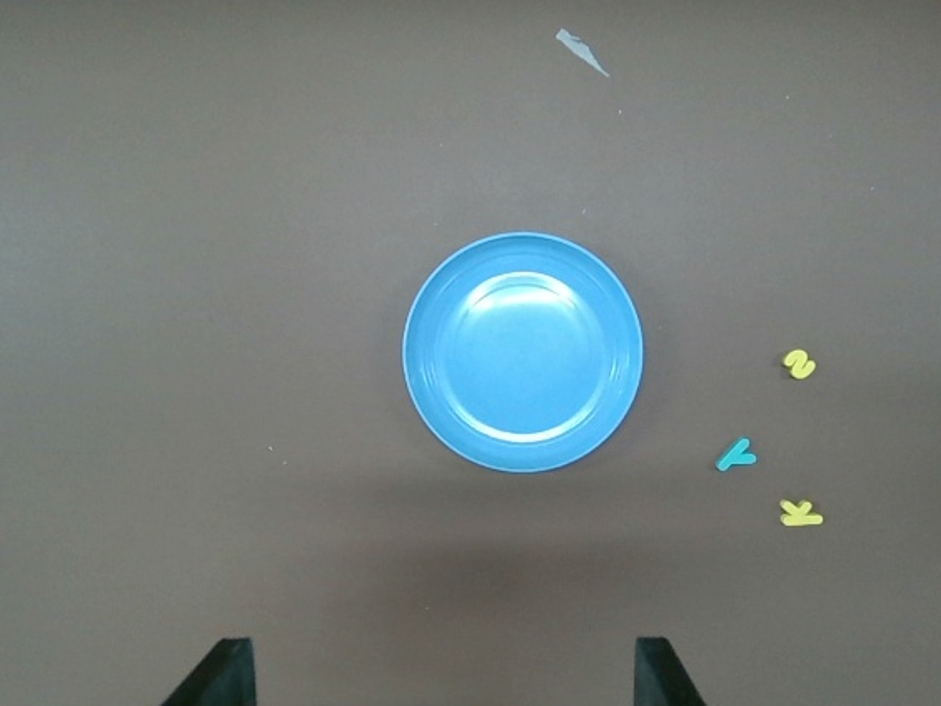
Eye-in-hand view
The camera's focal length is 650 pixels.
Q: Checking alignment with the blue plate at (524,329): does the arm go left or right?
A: right
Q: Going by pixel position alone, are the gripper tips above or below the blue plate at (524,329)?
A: below
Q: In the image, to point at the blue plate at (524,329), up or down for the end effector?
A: up
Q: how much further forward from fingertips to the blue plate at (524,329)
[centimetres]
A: 39.4
